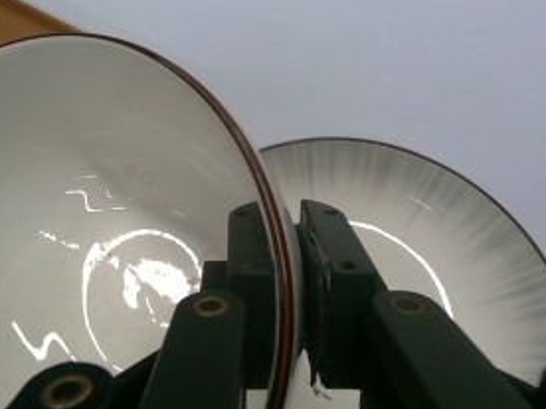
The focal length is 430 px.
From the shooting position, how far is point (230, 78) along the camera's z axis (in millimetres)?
258

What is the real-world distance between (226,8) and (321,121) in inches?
4.11

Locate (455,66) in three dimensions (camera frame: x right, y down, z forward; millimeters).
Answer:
(105, -80, 255)

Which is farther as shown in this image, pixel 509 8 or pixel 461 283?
pixel 509 8

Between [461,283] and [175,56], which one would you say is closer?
[461,283]

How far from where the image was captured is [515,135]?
237 mm

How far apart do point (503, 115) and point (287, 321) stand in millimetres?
216

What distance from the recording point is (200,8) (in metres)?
0.28

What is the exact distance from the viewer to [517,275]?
0.612 feet

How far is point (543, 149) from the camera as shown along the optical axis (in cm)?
23.4

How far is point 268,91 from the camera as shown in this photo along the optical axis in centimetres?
25.4

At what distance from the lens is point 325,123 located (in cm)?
24.4

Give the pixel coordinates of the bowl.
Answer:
(24, 222)

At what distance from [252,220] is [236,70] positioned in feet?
0.61

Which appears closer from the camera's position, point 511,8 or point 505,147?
point 505,147

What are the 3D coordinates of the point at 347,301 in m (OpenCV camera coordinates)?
(0.013, 0.017, 0.076)

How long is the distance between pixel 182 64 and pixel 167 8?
0.05 meters

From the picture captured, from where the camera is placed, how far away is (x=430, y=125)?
0.793 feet
